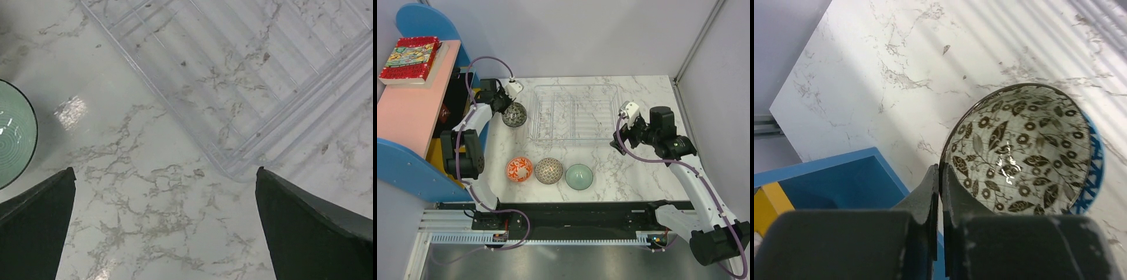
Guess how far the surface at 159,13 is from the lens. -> 384 mm
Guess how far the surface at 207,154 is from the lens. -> 368 mm
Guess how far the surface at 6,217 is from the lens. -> 90 mm
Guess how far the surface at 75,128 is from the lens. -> 355 mm
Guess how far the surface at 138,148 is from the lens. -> 360 mm
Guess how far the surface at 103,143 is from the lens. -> 356 mm
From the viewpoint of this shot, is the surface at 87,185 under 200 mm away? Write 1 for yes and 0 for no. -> 0
